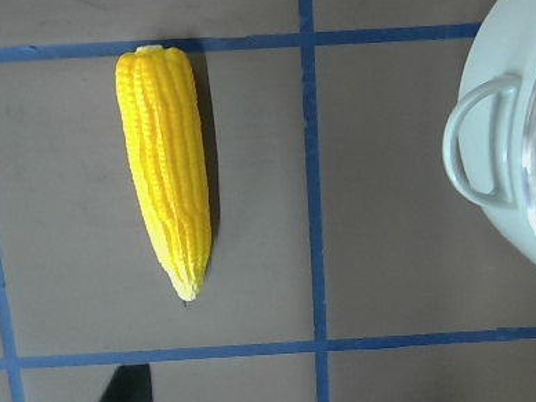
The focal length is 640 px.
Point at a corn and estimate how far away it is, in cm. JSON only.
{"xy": [155, 76], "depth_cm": 40.3}
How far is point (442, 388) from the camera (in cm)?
51.0
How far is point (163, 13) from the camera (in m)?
0.440
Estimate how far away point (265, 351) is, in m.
0.500
